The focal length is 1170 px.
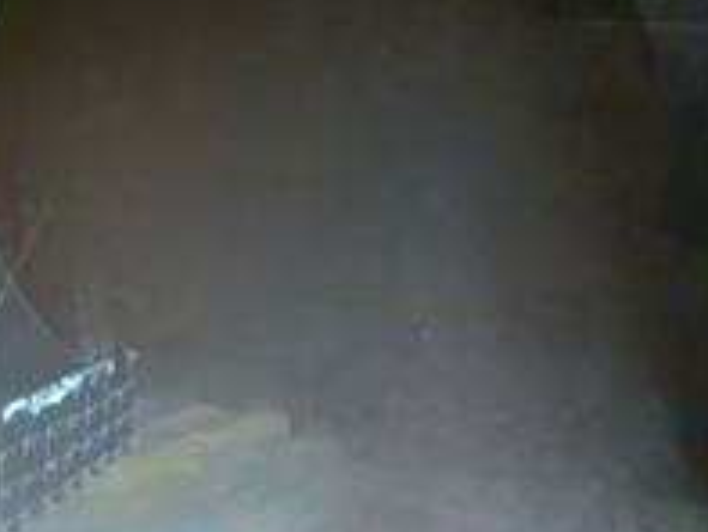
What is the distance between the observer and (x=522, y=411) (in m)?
0.088

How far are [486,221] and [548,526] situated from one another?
0.026m

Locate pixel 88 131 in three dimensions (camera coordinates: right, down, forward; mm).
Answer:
(-18, -9, 79)

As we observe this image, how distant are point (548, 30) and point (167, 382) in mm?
38

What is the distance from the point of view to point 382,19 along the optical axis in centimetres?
7.4

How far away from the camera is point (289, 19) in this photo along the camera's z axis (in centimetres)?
7.5

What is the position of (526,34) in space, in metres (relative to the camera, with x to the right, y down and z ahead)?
(0.011, -0.015, 0.074)

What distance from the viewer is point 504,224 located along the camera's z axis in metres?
0.081

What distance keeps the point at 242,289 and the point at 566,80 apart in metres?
0.027

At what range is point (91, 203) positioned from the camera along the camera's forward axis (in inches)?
3.19

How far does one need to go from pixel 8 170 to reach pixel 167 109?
1.2cm

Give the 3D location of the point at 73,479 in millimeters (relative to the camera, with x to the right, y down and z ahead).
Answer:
(-22, 16, 92)

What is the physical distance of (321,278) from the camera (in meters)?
0.083

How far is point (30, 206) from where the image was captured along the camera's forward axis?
81mm

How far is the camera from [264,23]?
7.5 centimetres

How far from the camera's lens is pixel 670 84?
0.076 meters
